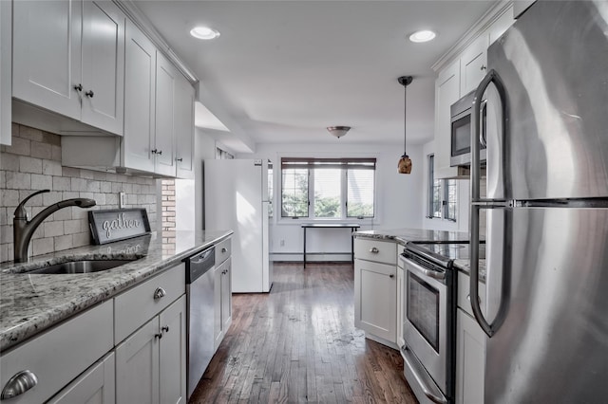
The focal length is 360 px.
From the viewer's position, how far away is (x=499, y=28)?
6.45ft

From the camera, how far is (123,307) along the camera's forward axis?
3.92 feet

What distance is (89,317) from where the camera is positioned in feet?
3.27

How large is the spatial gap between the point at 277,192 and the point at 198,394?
4816 millimetres

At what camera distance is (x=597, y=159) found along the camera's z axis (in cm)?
72

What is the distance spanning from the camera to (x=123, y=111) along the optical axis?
1.93m

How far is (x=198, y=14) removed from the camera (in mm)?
2051

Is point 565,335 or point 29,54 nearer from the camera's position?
point 565,335

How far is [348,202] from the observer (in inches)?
269

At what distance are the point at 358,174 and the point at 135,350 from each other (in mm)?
5886

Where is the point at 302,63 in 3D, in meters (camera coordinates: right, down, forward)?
(-0.01, -1.07, 2.74)

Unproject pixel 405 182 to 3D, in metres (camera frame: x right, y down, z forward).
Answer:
(1.94, -0.37, 6.87)

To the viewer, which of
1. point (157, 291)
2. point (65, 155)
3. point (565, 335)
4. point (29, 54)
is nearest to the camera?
point (565, 335)

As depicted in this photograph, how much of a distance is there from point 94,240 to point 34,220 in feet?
2.00

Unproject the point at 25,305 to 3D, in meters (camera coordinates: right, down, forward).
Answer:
(-0.69, 0.26, 0.88)

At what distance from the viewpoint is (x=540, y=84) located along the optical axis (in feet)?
2.89

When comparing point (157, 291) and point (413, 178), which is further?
point (413, 178)

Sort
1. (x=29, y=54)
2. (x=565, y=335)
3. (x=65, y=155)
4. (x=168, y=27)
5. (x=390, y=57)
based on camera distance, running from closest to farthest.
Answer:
1. (x=565, y=335)
2. (x=29, y=54)
3. (x=65, y=155)
4. (x=168, y=27)
5. (x=390, y=57)

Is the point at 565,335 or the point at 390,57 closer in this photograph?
the point at 565,335

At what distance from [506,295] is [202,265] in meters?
1.68

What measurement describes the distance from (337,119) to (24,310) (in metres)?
4.23

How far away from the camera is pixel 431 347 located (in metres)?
1.86

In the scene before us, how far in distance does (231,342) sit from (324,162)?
4.41 meters
